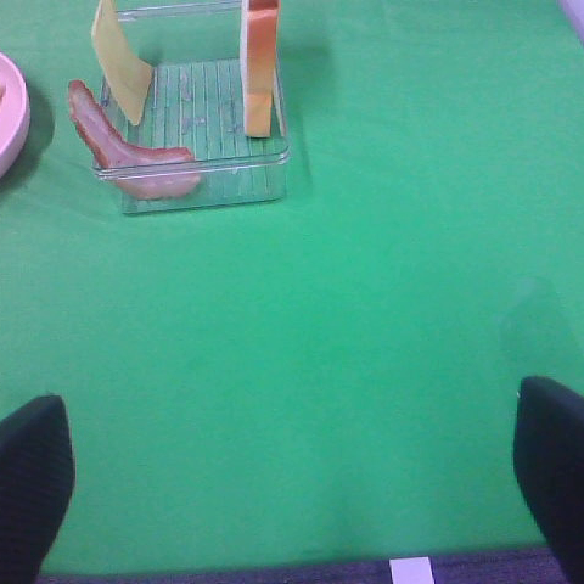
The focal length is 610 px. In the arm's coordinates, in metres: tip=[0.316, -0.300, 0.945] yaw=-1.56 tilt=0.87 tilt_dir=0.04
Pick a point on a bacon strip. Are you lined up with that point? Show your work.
Bacon strip: at (111, 151)
Where the gripper would land if it went straight down: (290, 536)
Gap right in the picture ≈ -0.119 m
Gap up in the picture ≈ 0.243 m
Picture right, in the arm's axes = (cos(yaw), sin(yaw)) = (cos(-1.56), sin(-1.56)) = (0.011, -1.000)
Picture up, in the arm's axes = (-sin(yaw), cos(yaw)) = (1.000, 0.011)
Move = gap right × picture right + gap up × picture up = -0.119 × (0.011, -1.000) + 0.243 × (1.000, 0.011) = (0.242, 0.122) m
Target = tip + move = (0.316, -0.300) + (0.242, 0.122) = (0.558, -0.178) m
Length of the move = √(0.242² + 0.122²) = 0.271 m
Lined up (within 0.02 m)? 0.271 ≥ 0.02, so no
